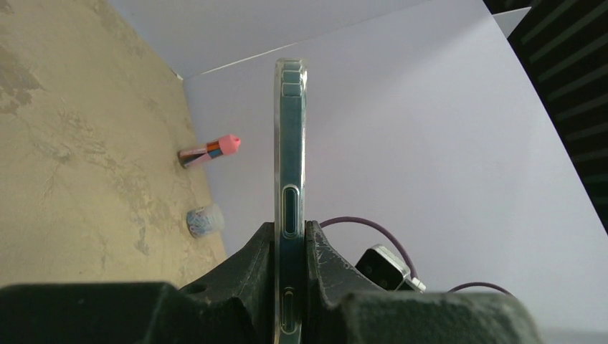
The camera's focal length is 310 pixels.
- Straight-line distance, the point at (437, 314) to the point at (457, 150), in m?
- About 0.869 m.
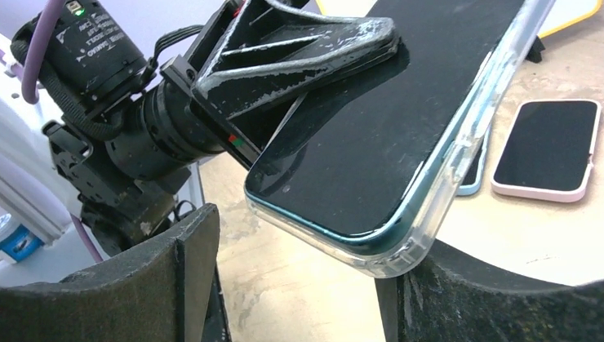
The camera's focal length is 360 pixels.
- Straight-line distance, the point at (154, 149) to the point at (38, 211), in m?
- About 0.552 m.
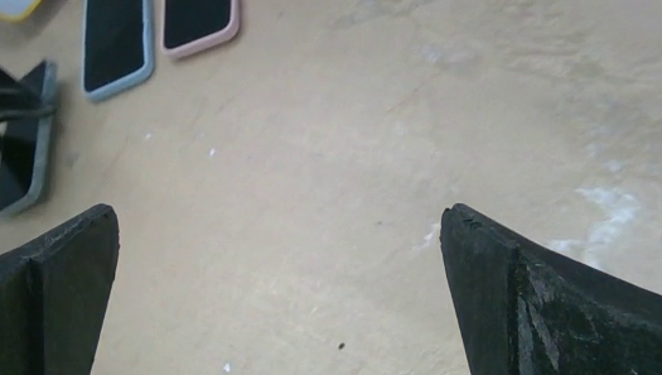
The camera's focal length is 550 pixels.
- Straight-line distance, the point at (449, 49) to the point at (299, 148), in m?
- About 0.130 m.
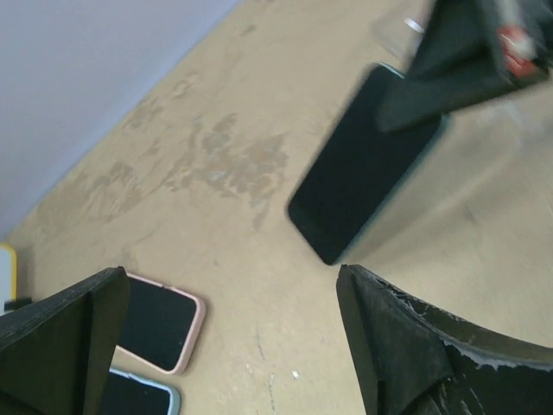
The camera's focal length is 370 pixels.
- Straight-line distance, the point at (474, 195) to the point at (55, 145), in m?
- About 0.591 m.
